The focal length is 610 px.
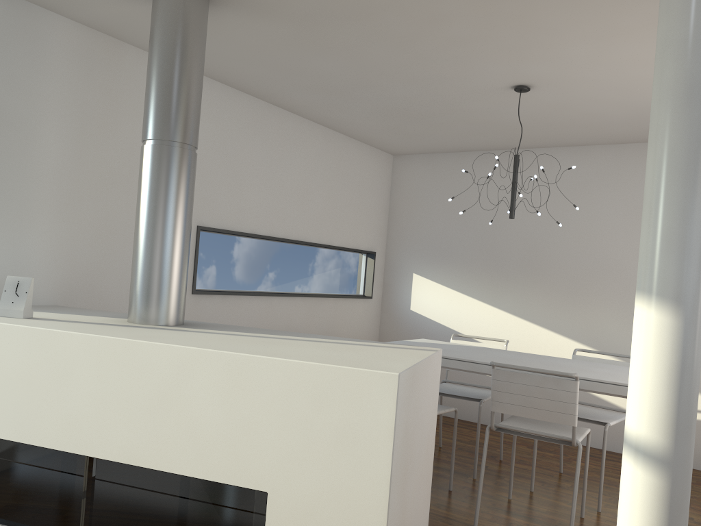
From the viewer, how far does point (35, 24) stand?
2.73 metres

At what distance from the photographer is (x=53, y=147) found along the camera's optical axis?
284 cm

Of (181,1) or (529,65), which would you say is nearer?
(181,1)

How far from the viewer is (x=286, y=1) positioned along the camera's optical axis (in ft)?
8.18

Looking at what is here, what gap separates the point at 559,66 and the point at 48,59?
2417 millimetres

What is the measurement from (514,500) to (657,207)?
7.25 feet

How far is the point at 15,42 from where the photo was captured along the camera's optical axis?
8.75 feet

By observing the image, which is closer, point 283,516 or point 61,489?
point 283,516

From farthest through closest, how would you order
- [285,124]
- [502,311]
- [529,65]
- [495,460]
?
[502,311] > [285,124] > [495,460] > [529,65]

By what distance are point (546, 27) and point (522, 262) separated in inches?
95.7

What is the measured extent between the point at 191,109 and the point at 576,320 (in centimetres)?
326

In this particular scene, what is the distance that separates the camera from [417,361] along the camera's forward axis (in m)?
1.91

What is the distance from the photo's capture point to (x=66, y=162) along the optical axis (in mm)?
2899

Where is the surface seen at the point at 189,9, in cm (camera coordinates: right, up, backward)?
(-63, 105, -238)

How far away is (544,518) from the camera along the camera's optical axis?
2.94m

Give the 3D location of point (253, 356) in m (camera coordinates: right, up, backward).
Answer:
(-0.28, -0.23, -1.77)

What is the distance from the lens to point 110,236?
312 cm

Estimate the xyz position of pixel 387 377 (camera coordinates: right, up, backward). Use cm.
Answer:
(10, -27, -165)

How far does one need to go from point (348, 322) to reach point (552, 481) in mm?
2064

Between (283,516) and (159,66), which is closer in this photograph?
(283,516)

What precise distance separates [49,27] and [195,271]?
1451 millimetres

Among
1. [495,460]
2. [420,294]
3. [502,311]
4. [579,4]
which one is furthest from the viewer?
[420,294]

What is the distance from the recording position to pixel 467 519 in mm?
2852
